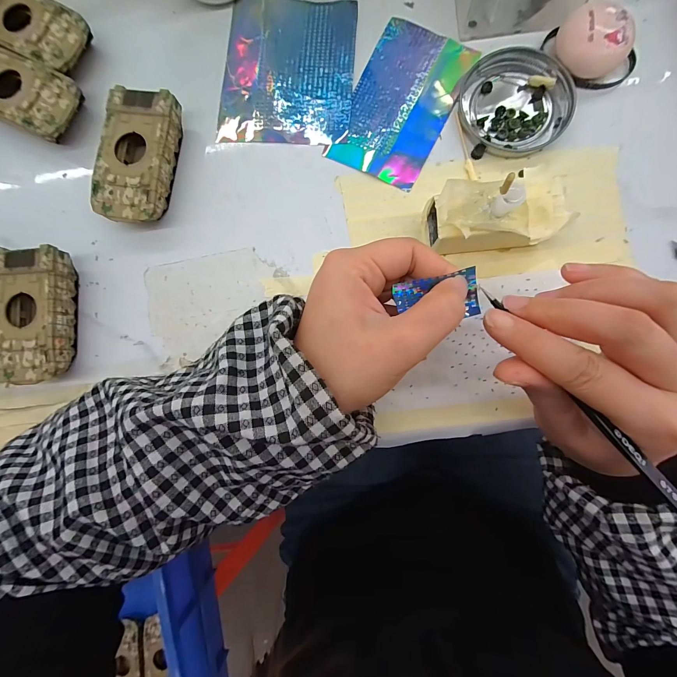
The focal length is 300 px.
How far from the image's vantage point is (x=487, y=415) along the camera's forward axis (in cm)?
21.0

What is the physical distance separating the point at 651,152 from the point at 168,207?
1.196 ft

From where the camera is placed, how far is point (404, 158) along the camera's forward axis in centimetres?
22.8

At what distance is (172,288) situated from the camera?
23.5 centimetres

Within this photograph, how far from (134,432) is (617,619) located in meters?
0.374

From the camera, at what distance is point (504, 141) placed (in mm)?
226

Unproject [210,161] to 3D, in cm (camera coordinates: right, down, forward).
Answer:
(-10.2, -14.1, 24.2)

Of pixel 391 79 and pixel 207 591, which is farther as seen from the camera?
pixel 207 591

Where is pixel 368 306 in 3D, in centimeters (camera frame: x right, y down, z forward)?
(1.5, -1.6, 14.8)

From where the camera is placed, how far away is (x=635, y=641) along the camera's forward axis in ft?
0.736

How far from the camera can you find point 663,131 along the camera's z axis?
8.75 inches

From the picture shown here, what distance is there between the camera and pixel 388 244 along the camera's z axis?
0.506 feet

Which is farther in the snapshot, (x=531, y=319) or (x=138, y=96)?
(x=138, y=96)

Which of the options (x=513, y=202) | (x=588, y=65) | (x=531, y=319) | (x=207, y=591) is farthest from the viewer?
(x=207, y=591)

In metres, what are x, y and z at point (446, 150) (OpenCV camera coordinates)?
(0.081, -0.142, 0.229)

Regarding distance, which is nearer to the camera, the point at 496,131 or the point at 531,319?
the point at 531,319

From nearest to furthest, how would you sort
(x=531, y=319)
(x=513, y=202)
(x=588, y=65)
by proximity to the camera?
(x=531, y=319)
(x=513, y=202)
(x=588, y=65)

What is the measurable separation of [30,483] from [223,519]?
4.23 inches

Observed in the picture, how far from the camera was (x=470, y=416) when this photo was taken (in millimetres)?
212

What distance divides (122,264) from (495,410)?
0.987ft

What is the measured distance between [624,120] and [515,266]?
0.136m

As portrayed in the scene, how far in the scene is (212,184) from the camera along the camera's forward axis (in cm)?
24.1

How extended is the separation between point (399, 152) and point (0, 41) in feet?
1.054
